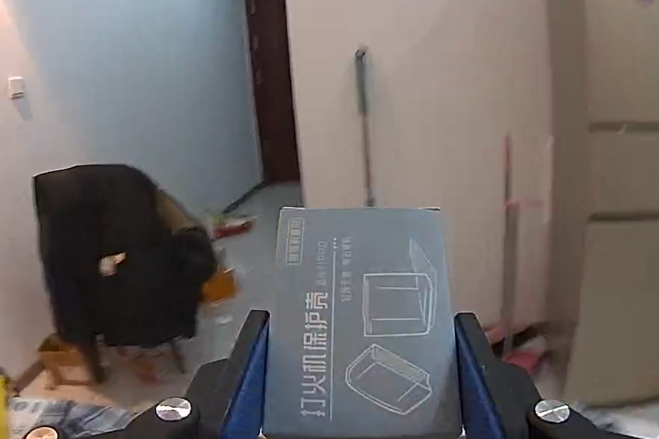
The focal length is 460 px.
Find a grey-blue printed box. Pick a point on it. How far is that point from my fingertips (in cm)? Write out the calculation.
Where the fingertips would meet: at (360, 331), depth ≈ 12.9 cm
Grey-blue printed box: at (362, 325), depth ≈ 11.3 cm
Forward = object depth - fingertip depth = 11.3 - 12.9 = -1.6 cm
Right of the fingertips ≈ 0.0 cm
Down from the fingertips ≈ -0.6 cm
Distance = sqrt(forward^2 + right^2 + down^2) = sqrt((-1.6)^2 + 0.0^2 + (-0.6)^2) = 1.7 cm
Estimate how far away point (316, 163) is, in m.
1.738
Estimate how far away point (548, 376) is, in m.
1.520
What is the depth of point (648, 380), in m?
1.260
